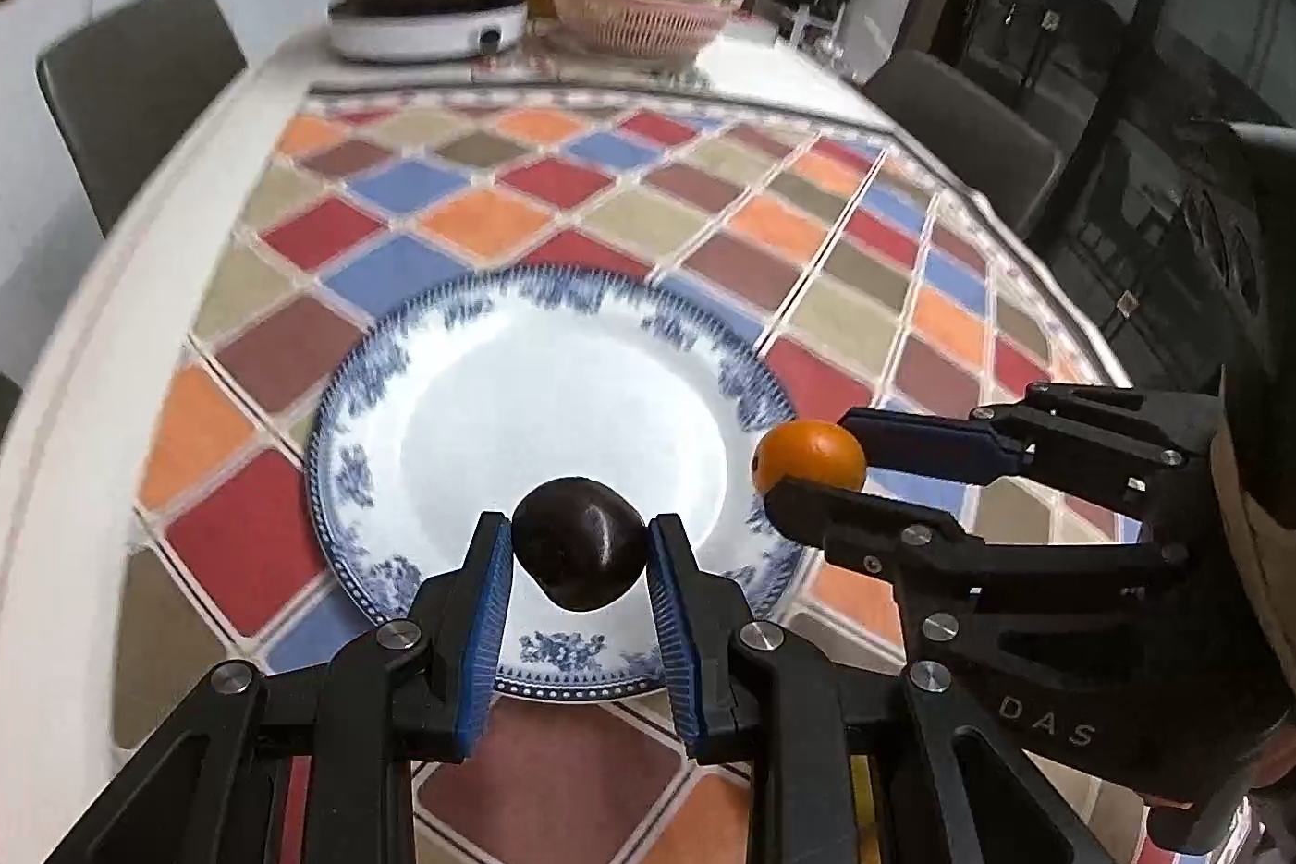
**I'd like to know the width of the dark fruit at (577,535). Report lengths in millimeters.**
Probably around 24 millimeters.

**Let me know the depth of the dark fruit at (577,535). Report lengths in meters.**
Depth: 0.106 meters.

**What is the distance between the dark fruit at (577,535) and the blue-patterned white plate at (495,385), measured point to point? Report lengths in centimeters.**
Best guess: 16.2 centimeters.

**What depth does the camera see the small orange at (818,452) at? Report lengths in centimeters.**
Its depth is about 14.2 centimeters.

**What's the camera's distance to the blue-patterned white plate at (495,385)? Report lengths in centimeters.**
It's about 26.1 centimeters away.

